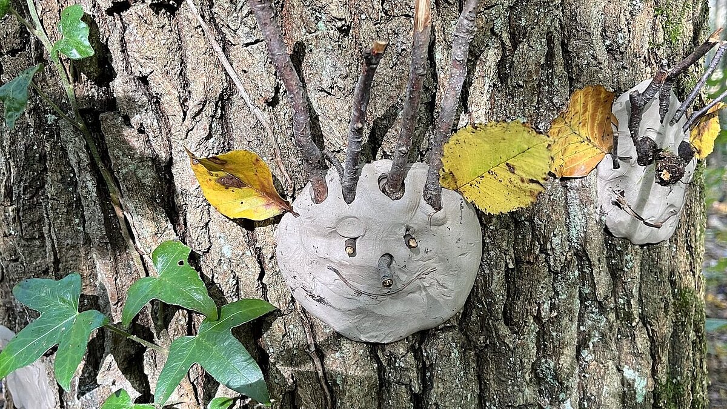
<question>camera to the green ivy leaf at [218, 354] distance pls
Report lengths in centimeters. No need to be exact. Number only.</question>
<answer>31</answer>
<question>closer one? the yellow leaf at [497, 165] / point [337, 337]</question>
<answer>yellow leaf at [497, 165]</answer>
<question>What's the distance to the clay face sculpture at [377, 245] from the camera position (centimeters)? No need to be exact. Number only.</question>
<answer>30</answer>
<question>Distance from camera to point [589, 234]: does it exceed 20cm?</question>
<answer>Yes</answer>
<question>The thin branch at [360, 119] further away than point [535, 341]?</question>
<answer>No</answer>
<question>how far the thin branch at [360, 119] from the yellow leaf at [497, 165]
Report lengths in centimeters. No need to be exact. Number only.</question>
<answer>8</answer>
